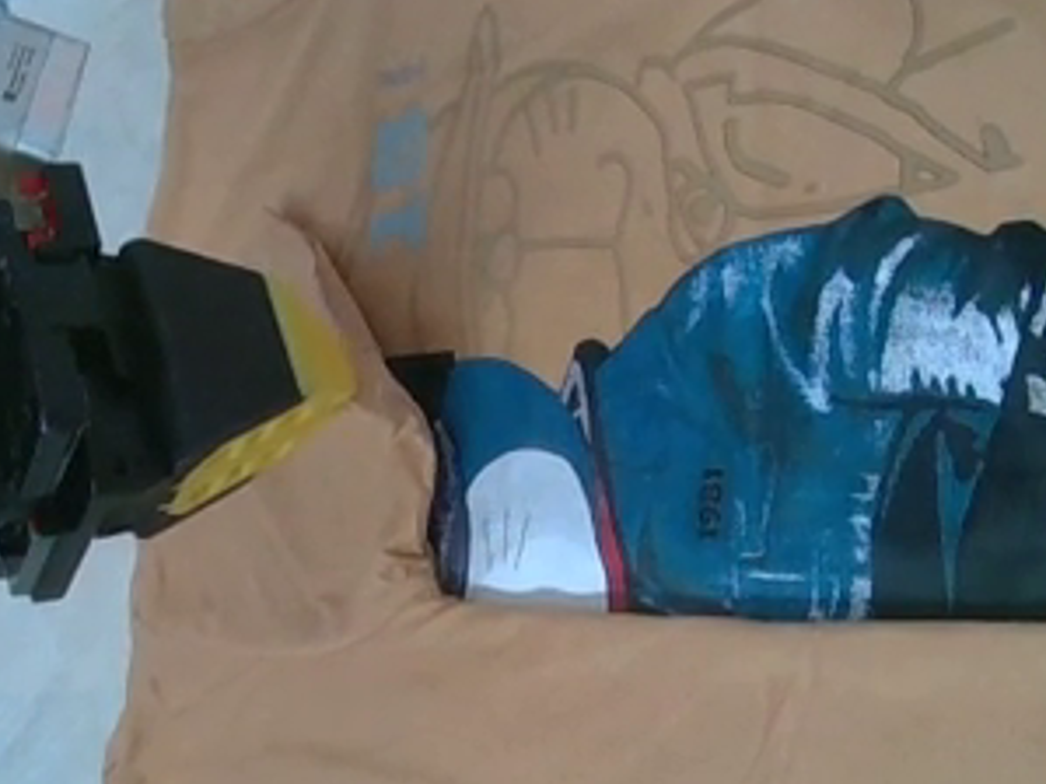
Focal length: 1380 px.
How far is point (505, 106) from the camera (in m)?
0.381
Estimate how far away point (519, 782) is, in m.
0.366
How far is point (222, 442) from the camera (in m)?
0.317
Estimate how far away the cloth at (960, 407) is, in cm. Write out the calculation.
True size ≈ 7.3 cm
Opposite edges: (960, 229), (960, 614)
Apparent size = 614 − 229 = 385 px
Distance from the camera = focal length × true size / apparent size = 1380 × 7.3 / 385 = 26.2 cm
